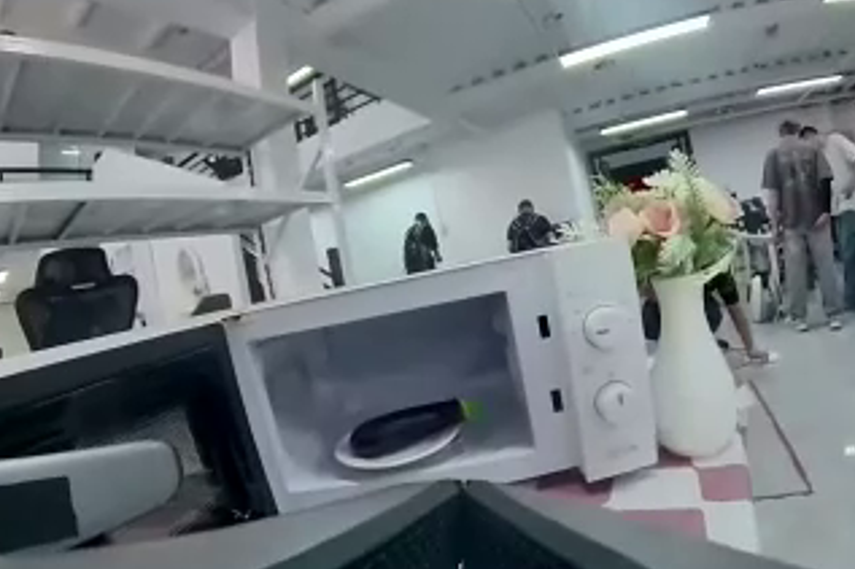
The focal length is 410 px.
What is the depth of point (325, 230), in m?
5.13
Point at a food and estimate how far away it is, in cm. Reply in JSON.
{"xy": [411, 422], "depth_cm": 44.2}
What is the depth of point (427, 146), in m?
4.89
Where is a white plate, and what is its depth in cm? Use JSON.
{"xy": [343, 457], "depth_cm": 42.4}
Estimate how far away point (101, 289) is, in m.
1.31
